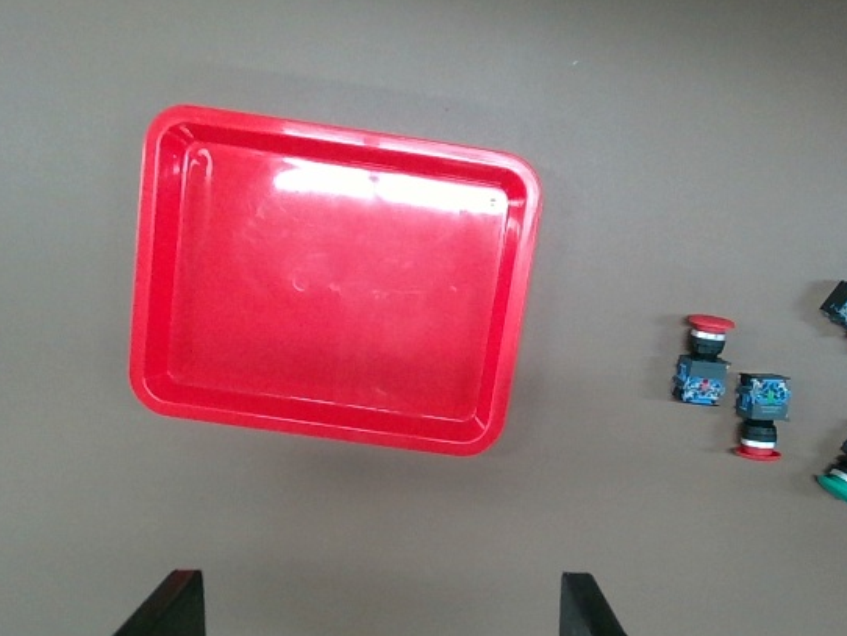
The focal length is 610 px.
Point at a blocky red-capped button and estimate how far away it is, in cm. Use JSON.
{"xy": [718, 325], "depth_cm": 52.8}
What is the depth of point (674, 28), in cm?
51.1
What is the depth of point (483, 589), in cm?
59.5
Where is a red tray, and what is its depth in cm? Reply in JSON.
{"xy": [332, 275], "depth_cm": 54.2}
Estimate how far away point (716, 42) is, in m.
0.514
